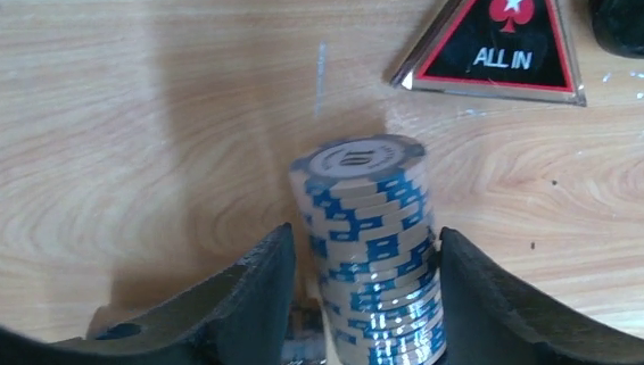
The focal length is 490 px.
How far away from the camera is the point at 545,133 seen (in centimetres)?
17.3

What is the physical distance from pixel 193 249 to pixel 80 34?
72mm

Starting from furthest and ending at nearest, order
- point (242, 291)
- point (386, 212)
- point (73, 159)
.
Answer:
1. point (73, 159)
2. point (386, 212)
3. point (242, 291)

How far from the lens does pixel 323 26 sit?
14.8 centimetres

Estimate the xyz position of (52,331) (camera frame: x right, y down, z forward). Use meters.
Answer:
(-0.087, 0.049, 0.169)

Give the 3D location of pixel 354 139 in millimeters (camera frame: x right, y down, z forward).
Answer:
(11, -14, 159)

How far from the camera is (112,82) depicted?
14.4 centimetres

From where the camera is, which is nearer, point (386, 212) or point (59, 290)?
point (386, 212)

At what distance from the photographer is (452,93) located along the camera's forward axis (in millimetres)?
155

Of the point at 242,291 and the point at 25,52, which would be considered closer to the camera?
the point at 242,291

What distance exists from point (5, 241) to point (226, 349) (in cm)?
11.3

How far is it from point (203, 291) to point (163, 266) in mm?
76

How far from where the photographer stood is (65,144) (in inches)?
5.84

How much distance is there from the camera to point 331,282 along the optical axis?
0.468ft

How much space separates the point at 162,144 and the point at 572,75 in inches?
5.34

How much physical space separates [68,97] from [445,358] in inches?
5.42

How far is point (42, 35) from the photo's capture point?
138mm

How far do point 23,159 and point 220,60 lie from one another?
62 mm

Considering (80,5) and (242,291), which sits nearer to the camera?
(242,291)

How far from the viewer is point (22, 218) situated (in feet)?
0.51

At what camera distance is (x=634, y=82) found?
0.564ft

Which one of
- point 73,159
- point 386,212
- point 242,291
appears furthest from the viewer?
point 73,159

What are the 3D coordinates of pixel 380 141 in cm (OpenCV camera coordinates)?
(1.9, -1.3, 15.3)
